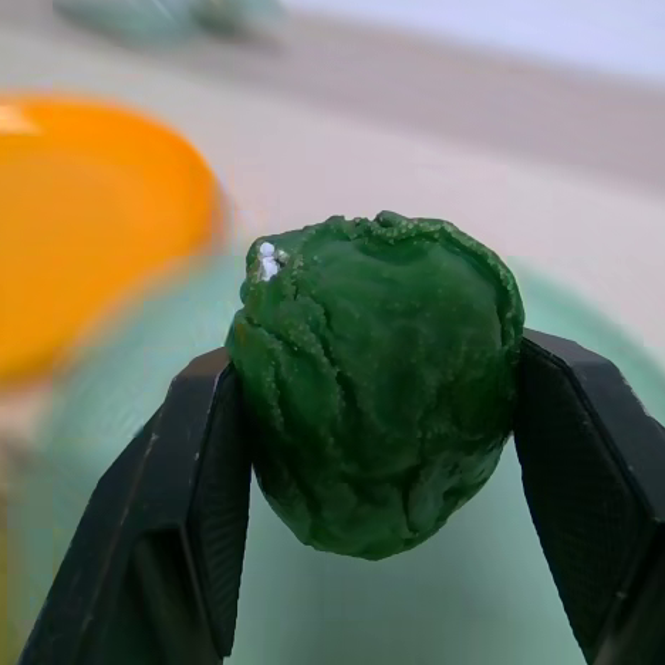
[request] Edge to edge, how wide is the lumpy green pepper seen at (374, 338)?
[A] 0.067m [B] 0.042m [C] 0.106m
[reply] B
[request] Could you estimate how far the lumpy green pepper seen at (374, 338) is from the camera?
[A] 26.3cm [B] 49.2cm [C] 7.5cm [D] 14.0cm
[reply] C
